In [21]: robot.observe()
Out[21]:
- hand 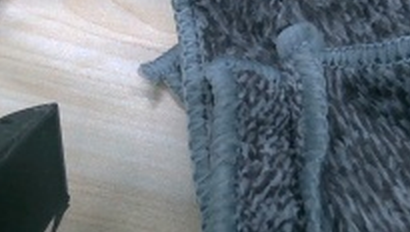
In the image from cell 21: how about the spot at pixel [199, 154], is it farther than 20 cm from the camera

No.

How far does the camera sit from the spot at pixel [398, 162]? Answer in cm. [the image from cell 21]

About 9.1 cm.

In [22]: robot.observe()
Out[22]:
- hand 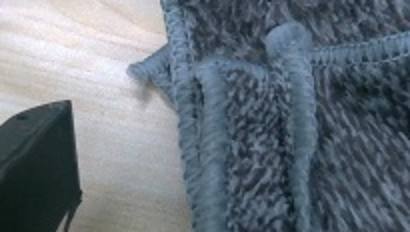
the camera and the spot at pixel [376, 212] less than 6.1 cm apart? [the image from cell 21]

No.

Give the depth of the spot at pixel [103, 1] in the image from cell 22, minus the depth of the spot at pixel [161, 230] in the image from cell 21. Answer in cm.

3.6 cm.

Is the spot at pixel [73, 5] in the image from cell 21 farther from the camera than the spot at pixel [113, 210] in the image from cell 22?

Yes.

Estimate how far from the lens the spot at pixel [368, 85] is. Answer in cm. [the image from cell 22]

About 10.0 cm.

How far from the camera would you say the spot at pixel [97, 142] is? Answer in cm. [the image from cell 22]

About 11.8 cm.

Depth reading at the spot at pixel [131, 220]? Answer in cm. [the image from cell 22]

About 10.8 cm.

